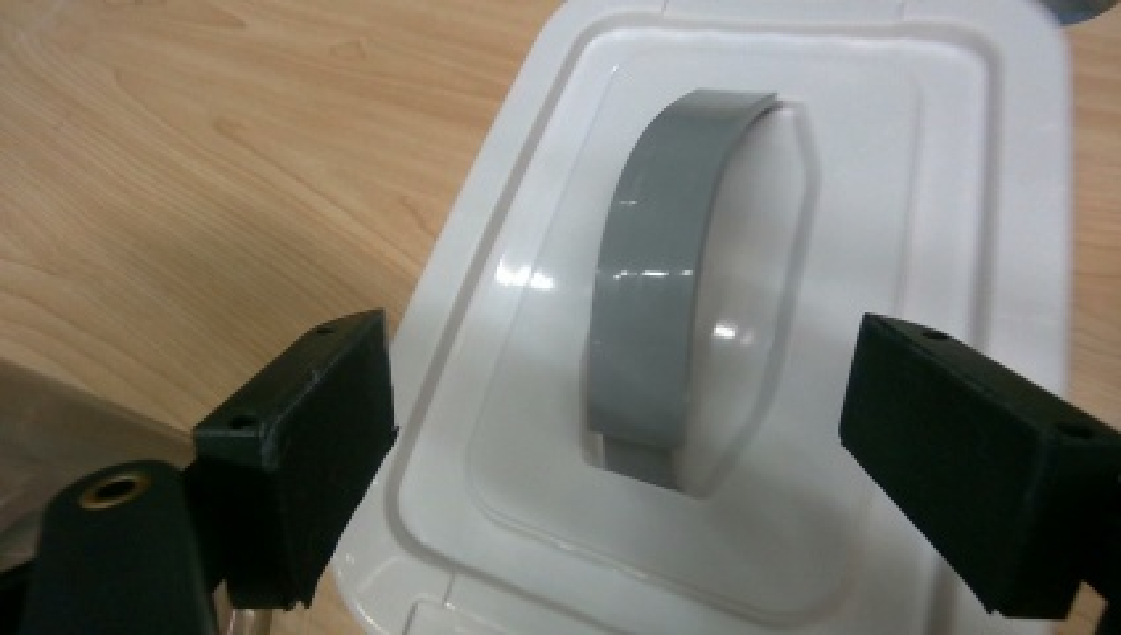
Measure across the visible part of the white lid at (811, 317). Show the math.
Physical size ≈ 17.8 cm
Opposite edges: (405, 317), (1064, 317)
Size in the image = 1064 - 405 = 659 px
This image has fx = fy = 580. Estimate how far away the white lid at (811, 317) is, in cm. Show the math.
Depth = focal length · physical size / size in the image = 580 · 17.8 / 659 = 15.7 cm
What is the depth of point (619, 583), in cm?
14.6
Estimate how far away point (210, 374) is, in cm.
20.3
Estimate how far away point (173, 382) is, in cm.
20.6
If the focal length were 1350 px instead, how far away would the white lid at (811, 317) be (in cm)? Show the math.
Depth = focal length · physical size / size in the image = 1350 · 17.8 / 659 = 36.5 cm
